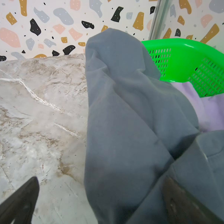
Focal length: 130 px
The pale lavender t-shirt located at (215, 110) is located 26.6 cm from the end effector's fingertips.
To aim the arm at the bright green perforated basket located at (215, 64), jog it 23.9 cm to the right and 5.2 cm up.
